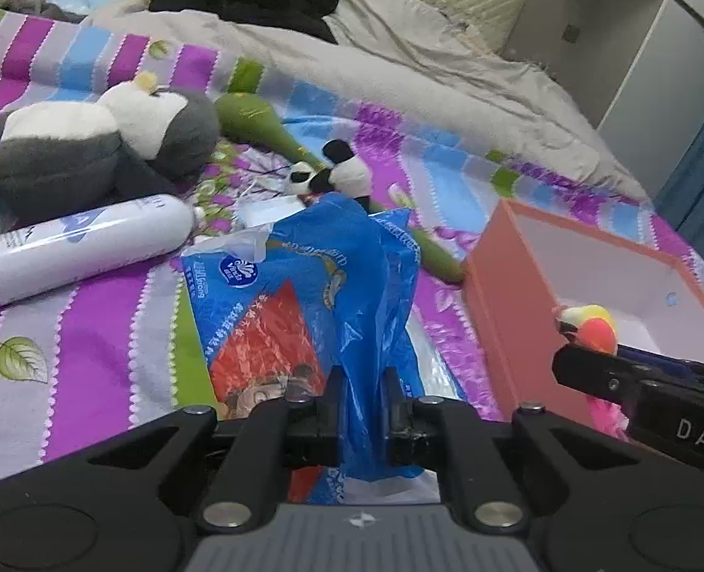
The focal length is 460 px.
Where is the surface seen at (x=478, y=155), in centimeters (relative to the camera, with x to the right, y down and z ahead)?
(23.6, -24.4, 81.9)

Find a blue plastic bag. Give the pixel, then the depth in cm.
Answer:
(323,278), 16.4 cm

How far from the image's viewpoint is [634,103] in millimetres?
1768

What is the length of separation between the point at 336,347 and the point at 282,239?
0.047 metres

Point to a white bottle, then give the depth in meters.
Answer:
[89, 248], 0.364 meters

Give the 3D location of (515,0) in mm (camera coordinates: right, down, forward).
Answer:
(762, -1338, 1773)

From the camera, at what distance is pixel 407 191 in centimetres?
67.1

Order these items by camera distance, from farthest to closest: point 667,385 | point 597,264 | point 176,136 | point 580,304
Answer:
point 580,304 > point 597,264 > point 176,136 > point 667,385

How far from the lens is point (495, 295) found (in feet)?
1.542

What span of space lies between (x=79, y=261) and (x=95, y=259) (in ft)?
0.056

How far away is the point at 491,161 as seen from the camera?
0.829m

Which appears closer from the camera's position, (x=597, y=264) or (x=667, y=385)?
(x=667, y=385)

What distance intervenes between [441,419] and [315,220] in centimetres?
9.7

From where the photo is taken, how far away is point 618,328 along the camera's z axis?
1.934 feet

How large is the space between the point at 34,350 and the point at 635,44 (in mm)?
2316

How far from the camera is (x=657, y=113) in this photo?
182.3 cm

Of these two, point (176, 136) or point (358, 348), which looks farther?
point (176, 136)

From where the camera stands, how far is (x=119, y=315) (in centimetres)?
36.2

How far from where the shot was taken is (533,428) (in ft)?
0.281
